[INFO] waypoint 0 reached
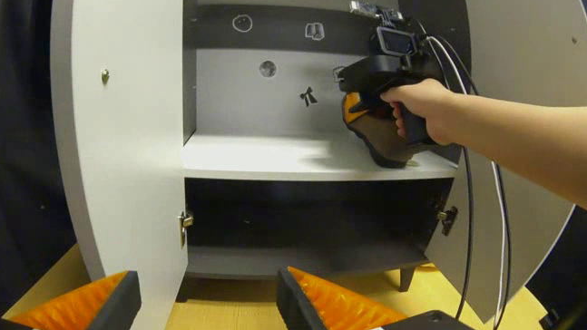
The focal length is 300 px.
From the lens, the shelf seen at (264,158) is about 18.2 inches away.
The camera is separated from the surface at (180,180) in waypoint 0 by 14.8 inches.
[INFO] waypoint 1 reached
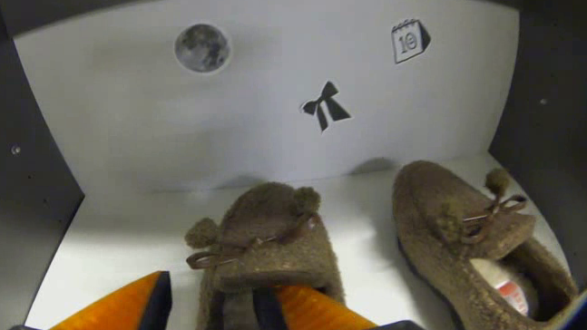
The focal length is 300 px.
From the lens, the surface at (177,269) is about 7.9 inches away.
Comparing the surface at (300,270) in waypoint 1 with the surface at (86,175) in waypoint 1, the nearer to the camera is the surface at (300,270) in waypoint 1.
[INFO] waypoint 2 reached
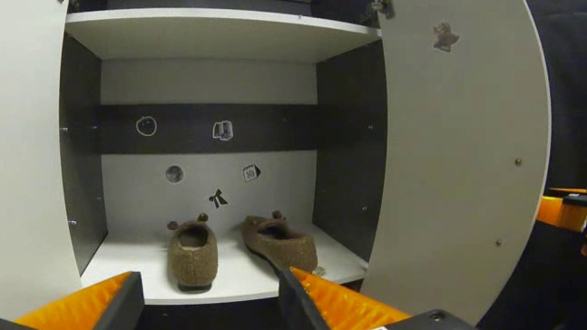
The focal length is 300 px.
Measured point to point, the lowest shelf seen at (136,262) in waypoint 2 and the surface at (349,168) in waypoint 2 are 17.7 inches apart.
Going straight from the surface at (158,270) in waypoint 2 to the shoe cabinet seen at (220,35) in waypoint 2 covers 18.3 inches.
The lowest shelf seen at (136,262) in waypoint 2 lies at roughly 17.2 inches from the camera.
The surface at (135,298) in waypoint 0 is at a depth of 5.0 inches.
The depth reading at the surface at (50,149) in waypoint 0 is 26.3 inches.
